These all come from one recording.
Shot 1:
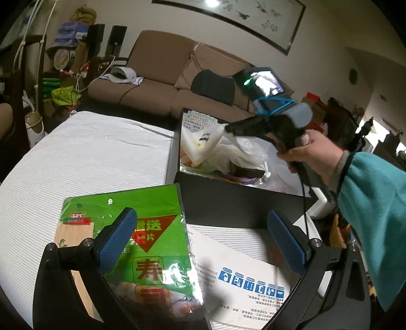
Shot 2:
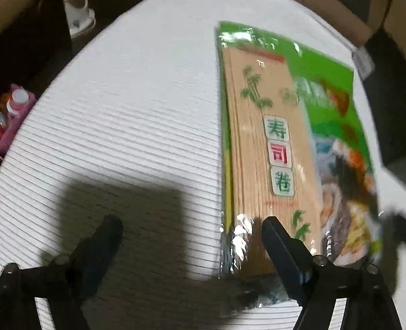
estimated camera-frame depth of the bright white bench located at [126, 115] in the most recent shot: 13.9 centimetres.
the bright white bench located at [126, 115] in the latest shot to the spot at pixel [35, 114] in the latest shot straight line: 8.2 centimetres.
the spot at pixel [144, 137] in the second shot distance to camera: 13.6 centimetres.
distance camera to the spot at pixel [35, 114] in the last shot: 12.0 centimetres.
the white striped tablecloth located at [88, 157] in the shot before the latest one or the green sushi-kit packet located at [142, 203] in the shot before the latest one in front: The green sushi-kit packet.
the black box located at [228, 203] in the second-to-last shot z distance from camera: 24.4 centimetres.
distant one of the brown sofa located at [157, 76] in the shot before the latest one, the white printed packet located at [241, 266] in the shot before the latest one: The brown sofa.
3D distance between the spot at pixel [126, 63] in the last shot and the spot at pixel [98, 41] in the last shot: 5.3 centimetres.
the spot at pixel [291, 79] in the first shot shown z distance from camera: 155.9 centimetres.
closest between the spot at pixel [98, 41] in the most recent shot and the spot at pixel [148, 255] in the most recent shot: The spot at pixel [148, 255] in the most recent shot.
